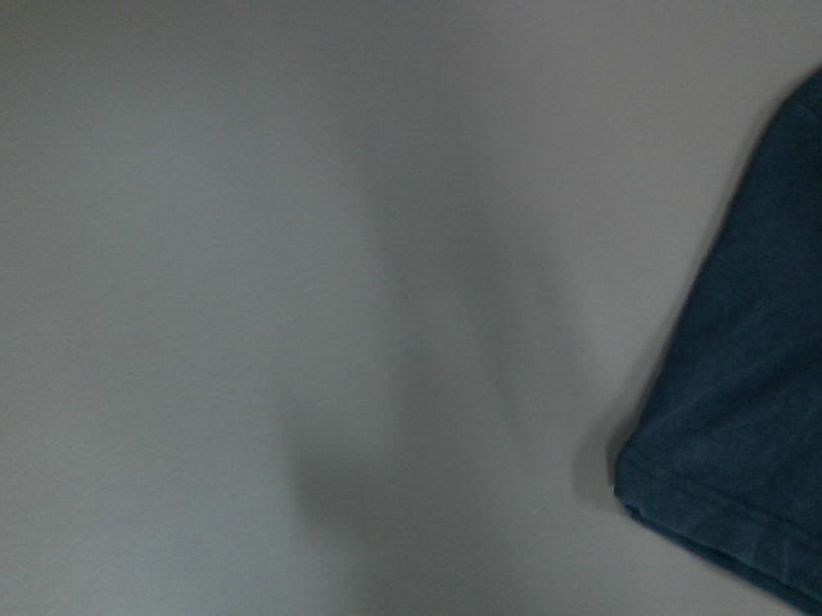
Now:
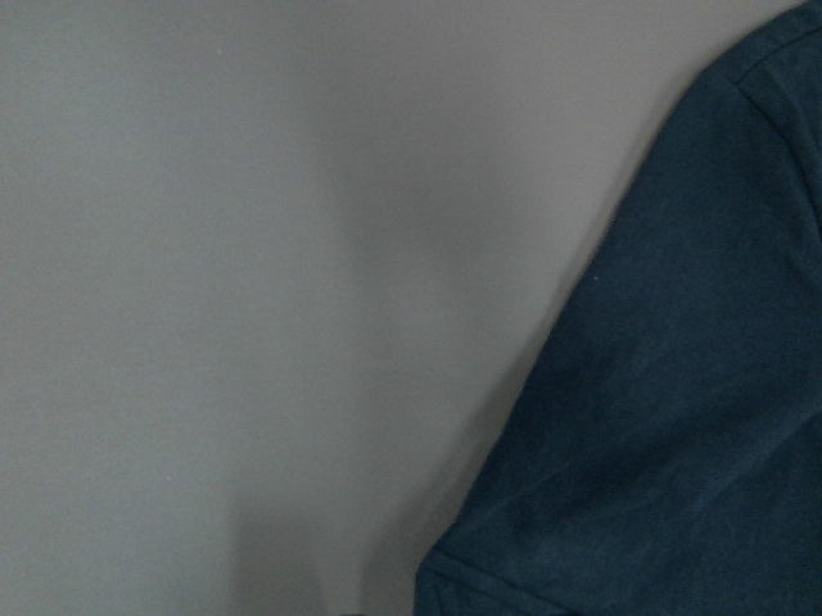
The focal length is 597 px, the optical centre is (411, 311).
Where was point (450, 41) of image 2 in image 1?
[652, 108]
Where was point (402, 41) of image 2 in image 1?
[623, 111]
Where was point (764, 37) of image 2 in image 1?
out of view
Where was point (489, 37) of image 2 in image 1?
[677, 103]
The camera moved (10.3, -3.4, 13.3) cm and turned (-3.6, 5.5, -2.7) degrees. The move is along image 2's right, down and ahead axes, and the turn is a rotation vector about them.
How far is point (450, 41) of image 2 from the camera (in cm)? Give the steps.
Match in image 1: (652, 108)
Lens distortion: small
Without the rotation = (652, 108) rotated by (3.6, -5.5, 2.7) degrees = (602, 83)
Parallax in x = 602 - 450 = 152 px
Pixels from centre = 602 - 411 = 191 px
Depth = (focal length * move right - pixels from centre * move ahead) / parallax = (597 * 10.3 - 191 * 13.3) / 152 = (6149.1 - 2540.3) / 152 = 3608.8 / 152 = 23.7 cm
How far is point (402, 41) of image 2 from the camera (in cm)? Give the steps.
Match in image 1: (623, 111)
Lens distortion: small
Without the rotation = (623, 111) rotated by (3.6, -5.5, 2.7) degrees = (574, 84)
Parallax in x = 574 - 402 = 172 px
Pixels from centre = 574 - 411 = 163 px
Depth = (focal length * move right - pixels from centre * move ahead) / parallax = (597 * 10.3 - 163 * 13.3) / 172 = (6149.1 - 2167.9) / 172 = 3981.2 / 172 = 23.1 cm
